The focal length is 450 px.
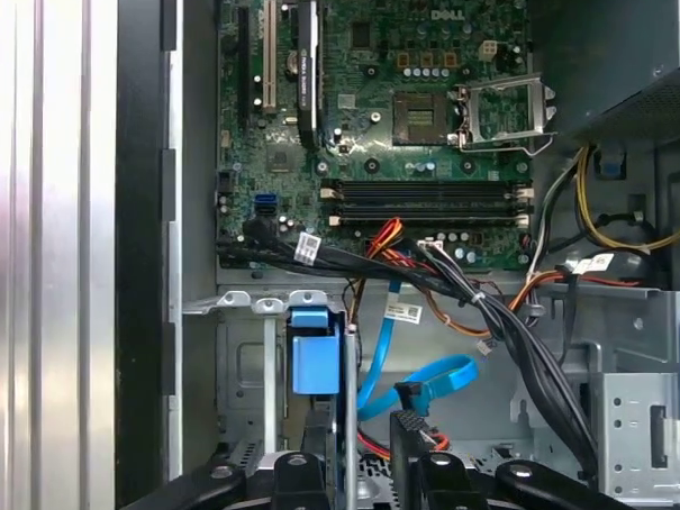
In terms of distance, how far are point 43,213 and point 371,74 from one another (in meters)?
0.291

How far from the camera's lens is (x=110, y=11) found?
0.370m

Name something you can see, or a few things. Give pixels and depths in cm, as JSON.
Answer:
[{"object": "dark plug", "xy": [408, 395], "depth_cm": 18.0}]

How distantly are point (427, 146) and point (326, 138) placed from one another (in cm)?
8.0

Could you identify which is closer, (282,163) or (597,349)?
(597,349)

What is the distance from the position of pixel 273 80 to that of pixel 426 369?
0.236 m

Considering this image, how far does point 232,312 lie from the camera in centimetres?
35.7

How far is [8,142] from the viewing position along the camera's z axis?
1.189 ft

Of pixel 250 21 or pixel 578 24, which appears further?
pixel 250 21

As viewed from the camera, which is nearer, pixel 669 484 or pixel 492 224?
pixel 669 484

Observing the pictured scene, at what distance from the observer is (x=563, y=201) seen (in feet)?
1.187

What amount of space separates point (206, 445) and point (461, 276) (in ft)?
0.688

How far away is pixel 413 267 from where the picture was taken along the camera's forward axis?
0.966 ft

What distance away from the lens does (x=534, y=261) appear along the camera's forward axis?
34.0cm

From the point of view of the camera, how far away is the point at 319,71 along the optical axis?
0.282 metres

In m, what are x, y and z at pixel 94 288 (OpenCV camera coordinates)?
(-0.202, 0.027, 0.362)

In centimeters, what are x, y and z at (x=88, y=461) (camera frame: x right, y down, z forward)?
(-20.7, 16.9, 35.7)

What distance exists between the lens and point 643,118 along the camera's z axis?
282 millimetres
